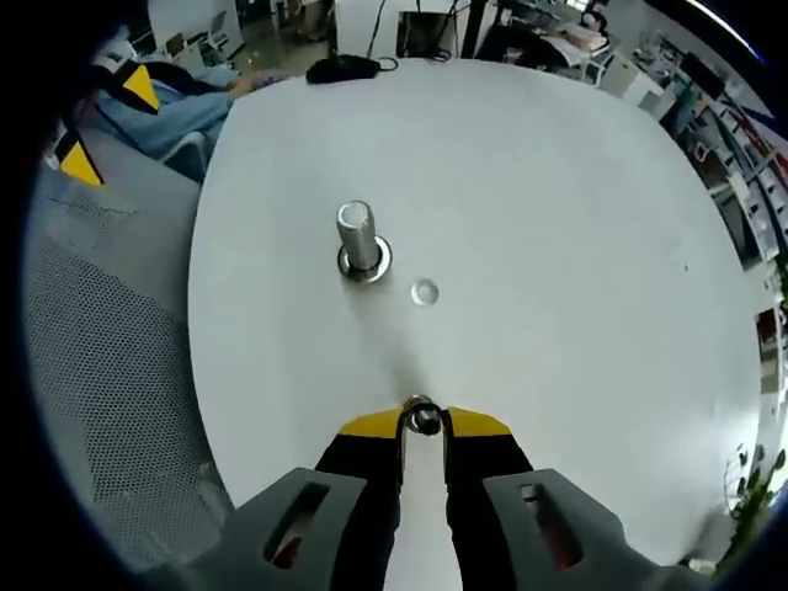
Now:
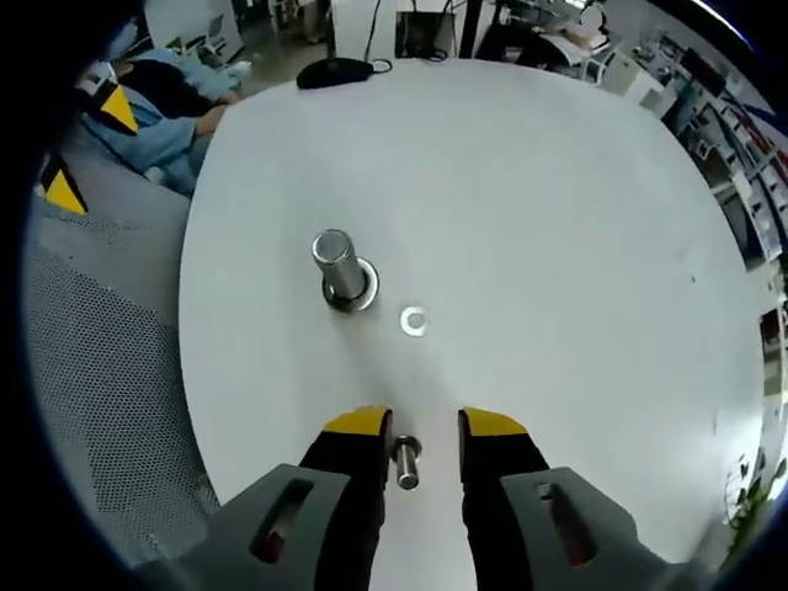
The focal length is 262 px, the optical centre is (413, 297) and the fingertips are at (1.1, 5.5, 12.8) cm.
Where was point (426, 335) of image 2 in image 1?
[435, 306]
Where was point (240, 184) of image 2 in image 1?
[253, 168]
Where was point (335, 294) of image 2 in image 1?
[350, 265]
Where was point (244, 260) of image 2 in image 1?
[257, 238]
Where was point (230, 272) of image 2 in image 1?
[243, 249]
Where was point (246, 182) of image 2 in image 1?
[259, 167]
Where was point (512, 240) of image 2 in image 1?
[514, 225]
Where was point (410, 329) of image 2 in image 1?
[420, 300]
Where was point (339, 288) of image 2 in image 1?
[355, 258]
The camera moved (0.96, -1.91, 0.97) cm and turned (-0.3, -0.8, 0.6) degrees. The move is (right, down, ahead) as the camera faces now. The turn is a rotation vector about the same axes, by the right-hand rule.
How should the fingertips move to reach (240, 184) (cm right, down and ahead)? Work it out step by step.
Same point in image 1: (253, 168)
Lens distortion: too large to triangulate
Depth ≈ 20.8 cm
Right of the camera ≈ -17.8 cm
Down from the camera ≈ -11.7 cm
From the fingertips = (right, down, depth) − fingertips = (-17.8, -11.7, 20.8) − (1.1, 5.5, 12.8) = (-18.9, -17.2, 8.0) cm
Between the fingers? no
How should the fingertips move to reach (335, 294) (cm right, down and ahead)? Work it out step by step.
Same point in image 1: (350, 265)
Lens distortion: small
Corrected for the turn = (350, 265) rotated by (0.3, 0.8, -0.6) degrees = (353, 264)
Shift in y = 264 − 294 = -30 px
Pixels from centre = 264 − 297 = -33 px
Depth = (focal length × move down − pixels from centre × move ahead) ÷ shift = (262 × (-1.91) − (-33) × 0.97) ÷ (-30) = (-500.42 − (-32.01)) ÷ (-30) = -468.41 ÷ (-30) = 15.6 cm
Right of the camera ≈ -4.8 cm
Down from the camera ≈ -0.1 cm
From the fingertips = (right, down, depth) − fingertips = (-4.8, -0.1, 15.6) − (1.1, 5.5, 12.8) = (-5.9, -5.6, 2.8) cm
Between the fingers? no
